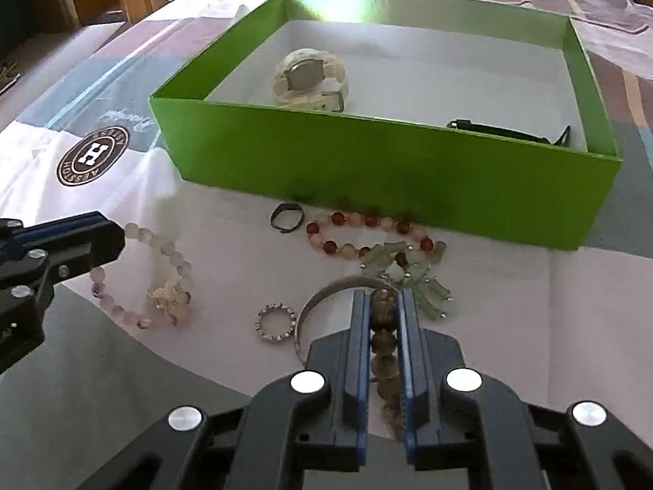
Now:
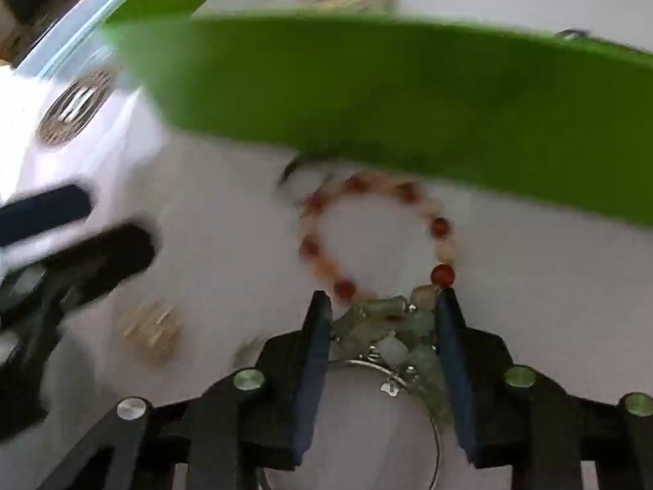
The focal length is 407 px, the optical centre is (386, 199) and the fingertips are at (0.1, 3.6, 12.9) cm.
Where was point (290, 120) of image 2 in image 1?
[274, 177]
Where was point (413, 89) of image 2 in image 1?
[358, 160]
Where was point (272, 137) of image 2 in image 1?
[261, 188]
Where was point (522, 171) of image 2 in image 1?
[426, 208]
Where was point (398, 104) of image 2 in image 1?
[348, 165]
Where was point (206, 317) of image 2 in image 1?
[218, 307]
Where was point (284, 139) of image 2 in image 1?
[270, 190]
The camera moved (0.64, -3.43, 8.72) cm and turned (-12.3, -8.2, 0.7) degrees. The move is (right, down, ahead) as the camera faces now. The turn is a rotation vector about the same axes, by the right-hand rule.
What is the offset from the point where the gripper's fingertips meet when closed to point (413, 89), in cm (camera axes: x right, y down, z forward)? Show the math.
In image 1: (358, 160)
Lens distortion: too large to triangulate
Depth: about 11.3 cm
Right of the camera = (x - centre x) * depth / focal length = (413 - 386) * 11.3 / 407 = 0.7 cm
Down from the camera = (y - centre y) * depth / focal length = (89 - 199) * 11.3 / 407 = -3.1 cm
From the fingertips = (right, down, depth) - fingertips = (0.7, -3.1, 11.3) - (0.1, 3.6, 12.9) = (0.6, -6.7, -1.6) cm
Would closing now pinch that exact spot? no
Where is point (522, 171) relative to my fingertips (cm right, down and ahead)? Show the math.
In image 1: (426, 208)
Lens distortion: small
With the camera's turn undone = (426, 208) rotated by (12.3, 8.2, -0.7) degrees = (487, 118)
Parallax in y = 118 - 171 = -53 px
Pixels from centre = 118 - 199 = -81 px
Depth = (focal length * move down - pixels from centre * move ahead) / parallax = (407 * (-3.43) - (-81) * 8.72) / (-53) = (-1396.01 - (-706.32)) / (-53) = -689.69 / (-53) = 13.0 cm
Right of the camera: about 4.6 cm
Down from the camera: about -0.9 cm
From the fingertips = (right, down, depth) - fingertips = (4.6, -0.9, 13.0) - (0.1, 3.6, 12.9) = (4.5, -4.5, 0.1) cm
Would closing now pinch that exact spot? no
